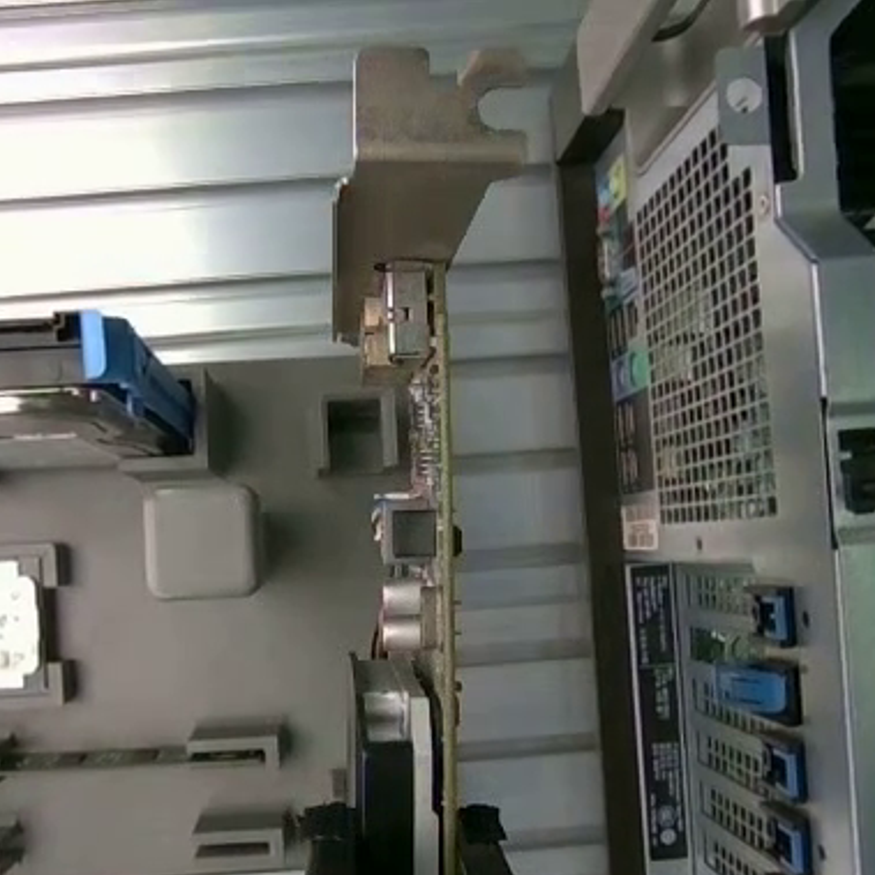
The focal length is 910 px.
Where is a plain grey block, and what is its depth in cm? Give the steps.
Pixel: (199, 525)
Edges: (200, 483), (200, 599)
Span in pixels = 599 − 483 = 116 px
Actual span ≈ 2.9 cm
Depth = focal length × actual span / span in pixels = 910 × 2.9 / 116 = 22.8 cm
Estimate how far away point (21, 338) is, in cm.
22.2
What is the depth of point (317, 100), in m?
0.374
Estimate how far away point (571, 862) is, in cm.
37.9
